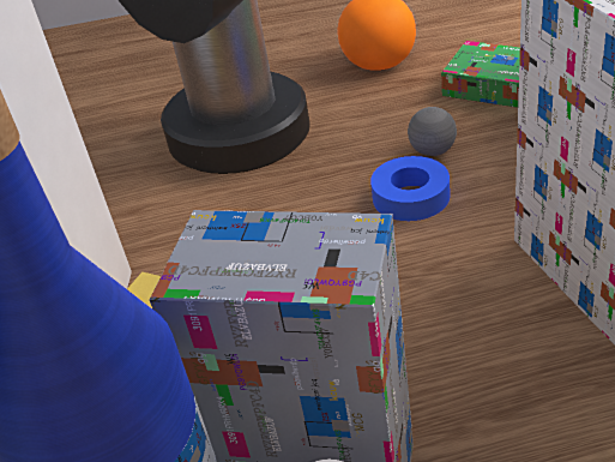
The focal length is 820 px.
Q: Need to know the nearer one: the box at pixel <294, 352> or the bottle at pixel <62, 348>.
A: the bottle
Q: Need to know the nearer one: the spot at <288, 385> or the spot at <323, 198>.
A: the spot at <288, 385>
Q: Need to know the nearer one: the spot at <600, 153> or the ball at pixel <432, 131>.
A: the spot at <600, 153>
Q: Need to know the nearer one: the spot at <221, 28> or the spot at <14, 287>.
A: the spot at <14, 287>
